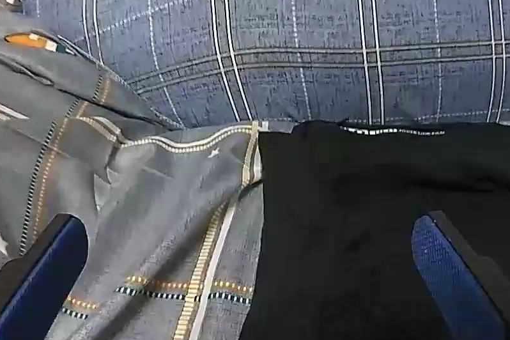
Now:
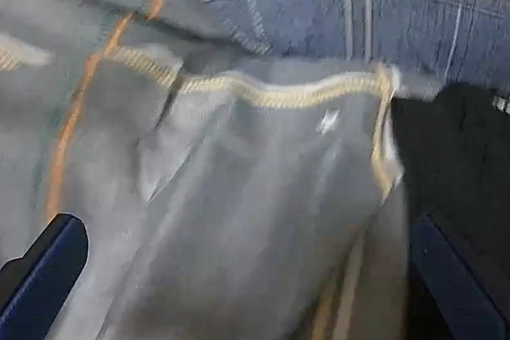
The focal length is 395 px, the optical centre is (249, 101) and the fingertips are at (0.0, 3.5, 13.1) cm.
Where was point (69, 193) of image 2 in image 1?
[53, 196]
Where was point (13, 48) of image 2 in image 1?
[19, 112]
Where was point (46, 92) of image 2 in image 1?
[38, 137]
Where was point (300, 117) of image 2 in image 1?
[198, 154]
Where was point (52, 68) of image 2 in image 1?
[42, 124]
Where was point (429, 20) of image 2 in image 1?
[282, 81]
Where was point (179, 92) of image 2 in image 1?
[120, 147]
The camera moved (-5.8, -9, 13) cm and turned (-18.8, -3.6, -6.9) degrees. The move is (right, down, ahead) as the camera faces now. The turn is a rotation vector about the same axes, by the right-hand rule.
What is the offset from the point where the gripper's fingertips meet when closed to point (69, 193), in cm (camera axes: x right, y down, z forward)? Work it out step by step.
Match in image 1: (53, 196)
Lens distortion: large, but it has little effect on this depth
Without the rotation = (53, 196) rotated by (18.8, 3.6, 6.9) degrees = (84, 42)
Parallax in y = 42 − 193 = -151 px
Pixels from centre = 42 − 101 = -59 px
Depth = (focal length × move down − pixels from centre × move ahead) / parallax = (395 × (-9) − (-59) × 13) / (-151) = (-3555 − (-767)) / (-151) = -2788 / (-151) = 18.5 cm
Right of the camera ≈ -9.3 cm
Down from the camera ≈ 4.7 cm
Offset = (right, down, depth) − fingertips = (-9.3, 4.7, 18.5) − (0.0, 3.5, 13.1) = (-9.3, 1.2, 5.4) cm
Between the fingers? no
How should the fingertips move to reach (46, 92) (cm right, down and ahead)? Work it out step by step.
Match in image 1: (38, 137)
Lens distortion: large, but it has little effect on this depth
Without the rotation = (38, 137) rotated by (18.8, 3.6, 6.9) degrees = (67, -18)
Parallax in y = -18 − 92 = -110 px
Pixels from centre = -18 − 101 = -119 px
Depth = (focal length × move down − pixels from centre × move ahead) / parallax = (395 × (-9) − (-119) × 13) / (-110) = (-3555 − (-1547)) / (-110) = -2008 / (-110) = 18.3 cm
Right of the camera ≈ -10.4 cm
Down from the camera ≈ -0.4 cm
Offset = (right, down, depth) − fingertips = (-10.4, -0.4, 18.3) − (0.0, 3.5, 13.1) = (-10.4, -3.9, 5.2) cm
Between the fingers? no
